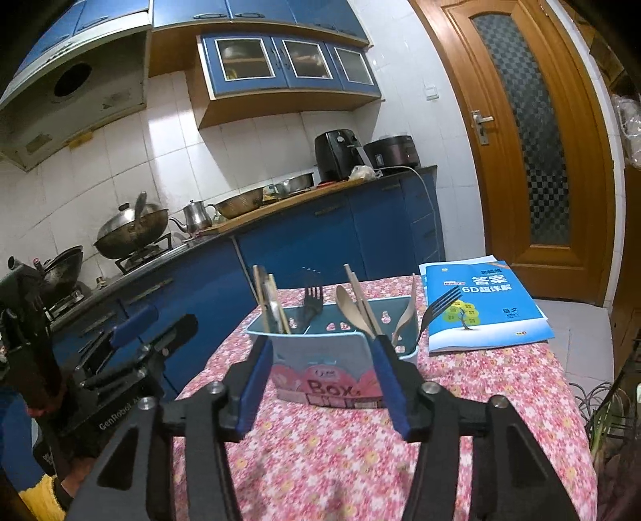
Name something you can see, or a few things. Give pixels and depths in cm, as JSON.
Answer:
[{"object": "floral cloth", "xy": [321, 461], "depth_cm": 20.2}, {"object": "utensil box", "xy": [327, 361], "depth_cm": 23.9}, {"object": "blue book", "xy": [485, 305], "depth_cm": 33.3}]

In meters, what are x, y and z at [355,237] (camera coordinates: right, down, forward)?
(0.136, -0.166, 0.964)

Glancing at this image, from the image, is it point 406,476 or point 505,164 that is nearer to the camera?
point 406,476

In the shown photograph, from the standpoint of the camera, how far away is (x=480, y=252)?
130.0 cm

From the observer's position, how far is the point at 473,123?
874 millimetres

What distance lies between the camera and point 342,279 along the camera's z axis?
950mm

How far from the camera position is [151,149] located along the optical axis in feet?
2.710

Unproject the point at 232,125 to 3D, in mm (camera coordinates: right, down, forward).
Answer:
(-464, -803, 1044)

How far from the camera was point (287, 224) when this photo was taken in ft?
2.532

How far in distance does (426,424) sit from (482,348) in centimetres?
26.9

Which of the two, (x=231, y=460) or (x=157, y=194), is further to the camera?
(x=157, y=194)

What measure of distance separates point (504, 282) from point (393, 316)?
0.287 m

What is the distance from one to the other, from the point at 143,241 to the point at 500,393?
944 millimetres

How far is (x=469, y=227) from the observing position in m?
1.287

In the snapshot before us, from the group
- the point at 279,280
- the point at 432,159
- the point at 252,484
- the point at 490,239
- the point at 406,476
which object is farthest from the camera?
the point at 432,159

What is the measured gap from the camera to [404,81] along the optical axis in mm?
1088

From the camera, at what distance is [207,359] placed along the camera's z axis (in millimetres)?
661

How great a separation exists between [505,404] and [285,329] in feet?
0.903
